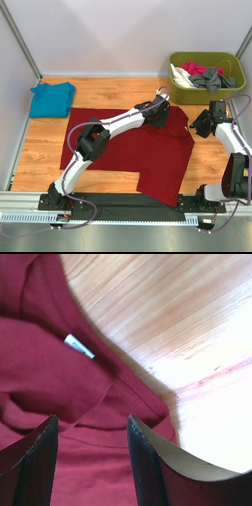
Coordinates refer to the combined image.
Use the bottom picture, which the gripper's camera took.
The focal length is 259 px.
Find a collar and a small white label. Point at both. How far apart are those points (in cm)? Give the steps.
Collar: pixel (91, 425), depth ≈ 23.7 cm
Small white label: pixel (80, 346), depth ≈ 19.7 cm
Gap across the image ≈ 6.6 cm
Depth gap = 23.7 - 19.7 = 4.0 cm
Straight-line distance = √(gap across the image² + depth gap²) = √(6.6² + 4.0²) = 7.7 cm
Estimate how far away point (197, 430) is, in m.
0.203
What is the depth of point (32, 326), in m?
0.205
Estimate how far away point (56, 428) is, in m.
0.137
